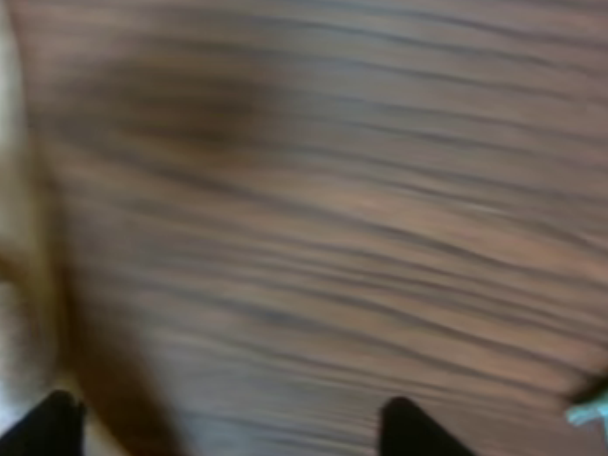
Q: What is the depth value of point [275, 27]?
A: 5.6 inches
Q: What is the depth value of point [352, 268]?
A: 6.2 inches
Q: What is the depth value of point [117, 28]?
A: 5.4 inches
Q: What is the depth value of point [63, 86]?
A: 5.4 inches
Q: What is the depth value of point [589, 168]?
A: 6.3 inches
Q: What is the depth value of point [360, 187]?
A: 6.0 inches
